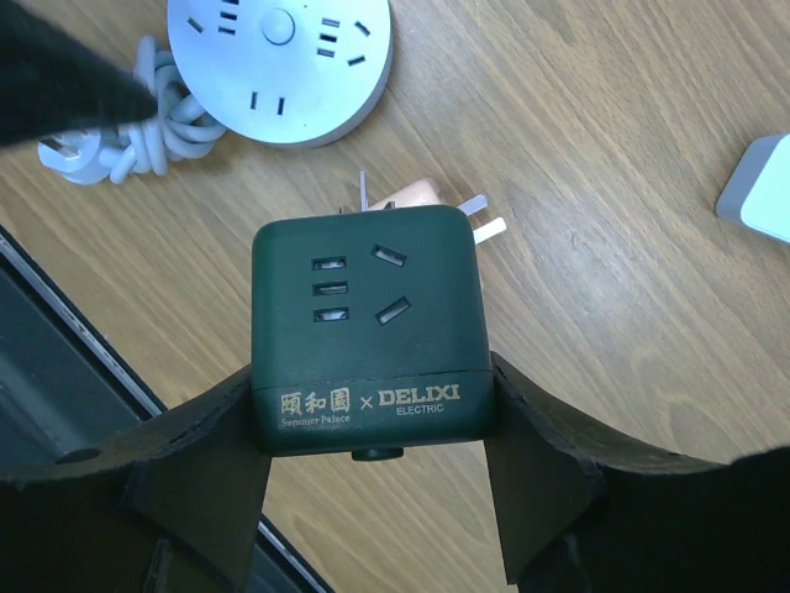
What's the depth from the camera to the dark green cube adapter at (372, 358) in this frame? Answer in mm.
around 113 mm
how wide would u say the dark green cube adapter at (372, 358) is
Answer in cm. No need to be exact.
around 6 cm
